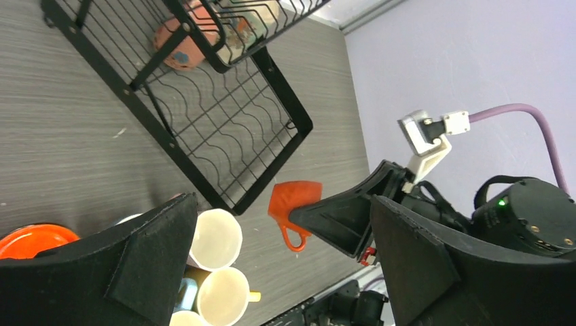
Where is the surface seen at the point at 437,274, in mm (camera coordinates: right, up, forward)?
(42, -31, 82)

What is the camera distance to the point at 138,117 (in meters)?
0.438

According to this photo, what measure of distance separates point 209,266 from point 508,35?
2.600ft

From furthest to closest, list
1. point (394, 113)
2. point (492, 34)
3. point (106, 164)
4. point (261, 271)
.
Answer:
point (394, 113) > point (492, 34) > point (261, 271) > point (106, 164)

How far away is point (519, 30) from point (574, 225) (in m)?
0.638

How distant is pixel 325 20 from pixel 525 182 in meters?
0.788

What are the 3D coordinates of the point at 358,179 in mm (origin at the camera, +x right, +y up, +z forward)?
(204, -42, 849)

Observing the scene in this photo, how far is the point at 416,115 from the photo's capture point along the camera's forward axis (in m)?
0.278

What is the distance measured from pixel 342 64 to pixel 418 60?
21.5cm

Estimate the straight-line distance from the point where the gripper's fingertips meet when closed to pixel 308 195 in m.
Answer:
0.176

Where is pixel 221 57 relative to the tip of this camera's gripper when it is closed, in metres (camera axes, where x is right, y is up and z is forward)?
(-0.063, 0.125, 0.141)

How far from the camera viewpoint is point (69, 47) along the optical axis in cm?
41.7

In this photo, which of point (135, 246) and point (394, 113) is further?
point (394, 113)

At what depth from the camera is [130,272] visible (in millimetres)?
86

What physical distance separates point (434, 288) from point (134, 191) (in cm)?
45.3

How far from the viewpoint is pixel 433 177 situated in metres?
0.797

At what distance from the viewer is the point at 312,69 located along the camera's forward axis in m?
0.788

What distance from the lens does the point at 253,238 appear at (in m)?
0.577

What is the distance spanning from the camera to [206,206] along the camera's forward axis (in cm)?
52.0

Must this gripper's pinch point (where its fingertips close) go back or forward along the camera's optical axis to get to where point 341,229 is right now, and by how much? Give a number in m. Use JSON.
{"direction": "forward", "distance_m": 0.154}

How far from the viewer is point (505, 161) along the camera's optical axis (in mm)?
683

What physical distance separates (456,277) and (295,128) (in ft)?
2.009

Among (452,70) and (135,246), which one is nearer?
(135,246)

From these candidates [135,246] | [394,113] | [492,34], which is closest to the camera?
[135,246]

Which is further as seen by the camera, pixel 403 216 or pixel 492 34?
pixel 492 34

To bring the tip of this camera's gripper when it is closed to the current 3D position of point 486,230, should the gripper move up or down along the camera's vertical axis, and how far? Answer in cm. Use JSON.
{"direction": "down", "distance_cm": 3.6}

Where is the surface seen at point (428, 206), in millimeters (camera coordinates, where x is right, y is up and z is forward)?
(134, -40, 277)
